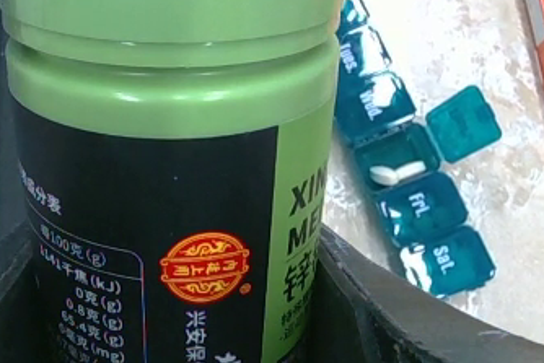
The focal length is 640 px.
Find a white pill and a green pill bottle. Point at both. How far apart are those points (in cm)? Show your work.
White pill: at (383, 174), depth ~ 32.7 cm
Green pill bottle: at (168, 0), depth ~ 7.1 cm
Gap across the image ~ 10.8 cm
Depth gap = 32.7 - 7.1 = 25.6 cm
Total distance = sqrt(gap across the image**2 + depth gap**2) = sqrt(10.8**2 + 25.6**2) = 27.8 cm
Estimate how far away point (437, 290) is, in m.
0.304
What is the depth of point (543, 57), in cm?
33.5
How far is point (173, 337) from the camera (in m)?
0.092
